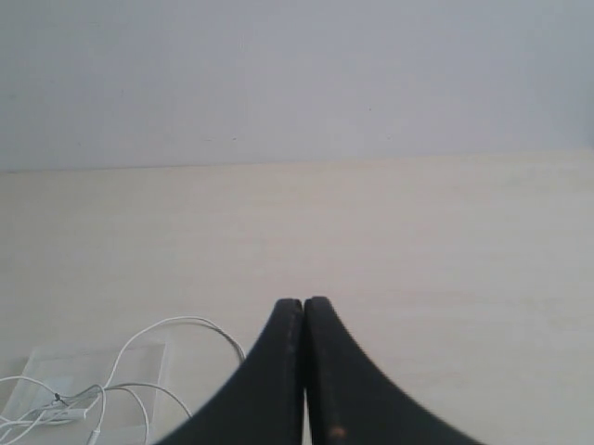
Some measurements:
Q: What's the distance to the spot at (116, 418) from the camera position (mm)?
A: 333mm
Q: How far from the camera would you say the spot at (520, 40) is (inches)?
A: 24.8in
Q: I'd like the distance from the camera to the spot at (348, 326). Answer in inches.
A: 15.9in
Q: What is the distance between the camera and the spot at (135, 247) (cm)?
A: 53.2cm
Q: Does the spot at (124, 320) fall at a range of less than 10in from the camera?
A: no
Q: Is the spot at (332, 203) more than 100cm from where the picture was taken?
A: no
